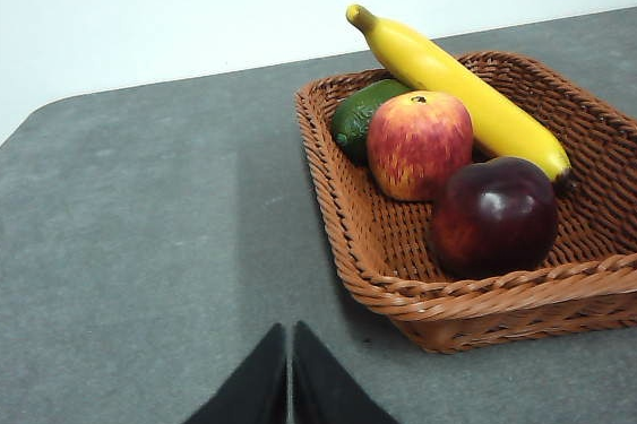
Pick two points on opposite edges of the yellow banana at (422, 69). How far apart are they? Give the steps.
Physical size ≈ 18.9 cm
Edge pixels: (346, 11), (562, 175)
Size in the image = sqrt((562 - 346)^2 + (175 - 11)^2) = 271 px
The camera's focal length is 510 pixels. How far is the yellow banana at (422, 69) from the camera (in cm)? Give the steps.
Distance from the camera = focal length * physical size / size in the image = 510 * 18.9 / 271 = 35.6 cm
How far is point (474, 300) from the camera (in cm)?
20.7
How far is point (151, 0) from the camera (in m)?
0.647
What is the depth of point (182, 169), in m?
0.473
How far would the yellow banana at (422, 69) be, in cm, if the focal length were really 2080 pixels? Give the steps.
Distance from the camera = focal length * physical size / size in the image = 2080 * 18.9 / 271 = 145.1 cm
